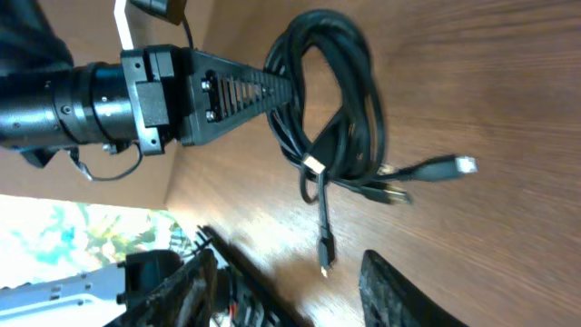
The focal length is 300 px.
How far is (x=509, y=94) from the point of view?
0.720 ft

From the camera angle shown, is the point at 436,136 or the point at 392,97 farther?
the point at 392,97

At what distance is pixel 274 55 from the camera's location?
0.724ft

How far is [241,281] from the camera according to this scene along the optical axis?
16.63 inches

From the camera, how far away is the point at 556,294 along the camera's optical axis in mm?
181

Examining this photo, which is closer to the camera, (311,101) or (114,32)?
(311,101)

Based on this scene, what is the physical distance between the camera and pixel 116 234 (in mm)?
2396

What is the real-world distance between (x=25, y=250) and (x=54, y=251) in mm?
158

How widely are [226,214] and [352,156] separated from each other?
0.429 metres

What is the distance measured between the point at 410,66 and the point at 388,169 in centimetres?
10.5

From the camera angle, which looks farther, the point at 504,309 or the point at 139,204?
the point at 139,204

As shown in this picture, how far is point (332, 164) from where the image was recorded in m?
0.181

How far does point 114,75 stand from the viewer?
0.197m

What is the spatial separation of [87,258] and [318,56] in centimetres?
263.9

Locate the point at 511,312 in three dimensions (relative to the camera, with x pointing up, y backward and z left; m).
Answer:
(-0.100, -0.196, -0.150)

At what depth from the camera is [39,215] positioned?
209.1cm

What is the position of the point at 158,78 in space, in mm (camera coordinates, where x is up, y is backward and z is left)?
(51, -180, 79)
